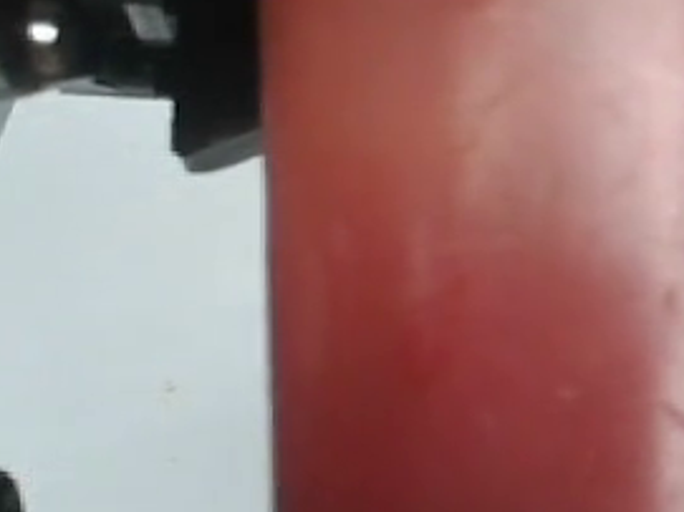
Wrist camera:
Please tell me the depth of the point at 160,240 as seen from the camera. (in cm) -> 60.9
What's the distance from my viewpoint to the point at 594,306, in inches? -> 3.3
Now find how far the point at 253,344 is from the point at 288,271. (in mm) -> 436
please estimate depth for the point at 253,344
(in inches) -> 20.9
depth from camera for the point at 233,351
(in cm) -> 53.1
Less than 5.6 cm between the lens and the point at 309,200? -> no
